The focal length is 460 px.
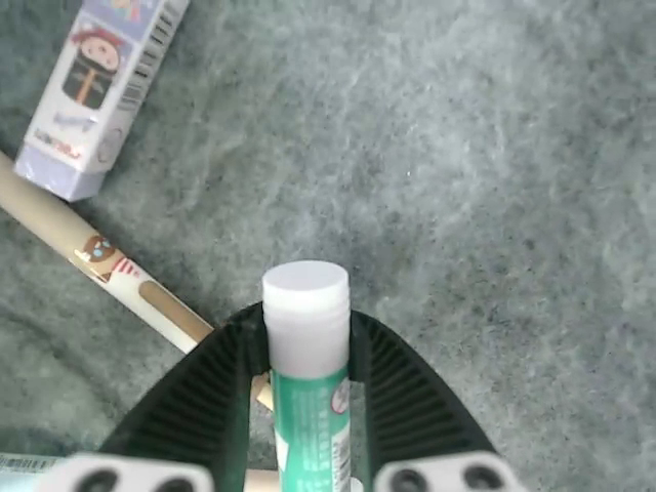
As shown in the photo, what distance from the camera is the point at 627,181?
14.1 centimetres

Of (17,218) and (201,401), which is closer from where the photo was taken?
(201,401)

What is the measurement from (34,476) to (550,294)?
0.17 m

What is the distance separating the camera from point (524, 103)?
13.4 cm

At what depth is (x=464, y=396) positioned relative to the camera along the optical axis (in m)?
0.15

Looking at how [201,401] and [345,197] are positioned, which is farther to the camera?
[345,197]

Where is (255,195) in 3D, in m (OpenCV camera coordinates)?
(-0.024, -0.015, 0.135)

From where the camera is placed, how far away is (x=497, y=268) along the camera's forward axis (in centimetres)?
14.5

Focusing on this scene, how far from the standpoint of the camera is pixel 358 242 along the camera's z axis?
5.52 inches

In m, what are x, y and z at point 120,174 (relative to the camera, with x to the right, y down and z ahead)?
(-0.062, -0.021, 0.132)

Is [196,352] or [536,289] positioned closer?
[196,352]

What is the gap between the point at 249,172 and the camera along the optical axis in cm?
13.4

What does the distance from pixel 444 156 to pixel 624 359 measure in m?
0.09

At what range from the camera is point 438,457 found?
81 mm

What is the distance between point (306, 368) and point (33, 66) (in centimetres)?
10.9

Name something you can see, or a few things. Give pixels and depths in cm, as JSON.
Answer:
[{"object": "white-capped glue stick", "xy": [306, 301], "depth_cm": 10.9}, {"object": "eraser", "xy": [97, 97], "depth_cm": 11.4}, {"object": "pencil", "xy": [113, 272], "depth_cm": 13.0}]

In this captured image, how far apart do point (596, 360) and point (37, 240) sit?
0.586ft

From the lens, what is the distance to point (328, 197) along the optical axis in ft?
0.45
